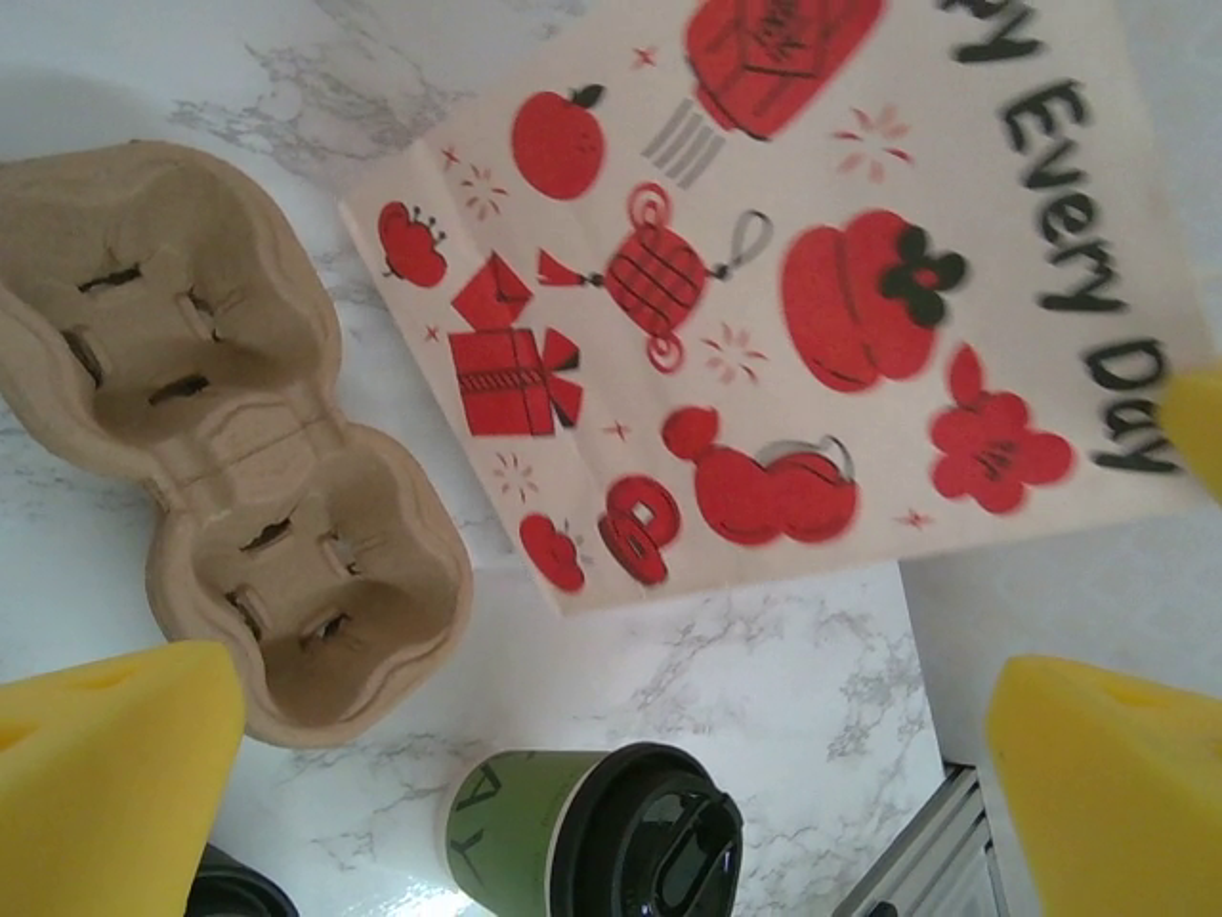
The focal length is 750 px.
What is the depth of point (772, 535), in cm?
27.9
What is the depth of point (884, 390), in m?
0.238
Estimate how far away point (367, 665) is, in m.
0.278
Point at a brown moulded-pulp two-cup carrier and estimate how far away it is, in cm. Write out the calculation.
Position in the image: (231, 440)
Endpoints: (60, 155), (372, 722)
Apparent size = √((372 - 60)² + (722 - 155)²) = 647 px
Real size ≈ 21.2 cm
Distance = focal length · real size / apparent size = 750 · 21.2 / 647 = 24.6 cm
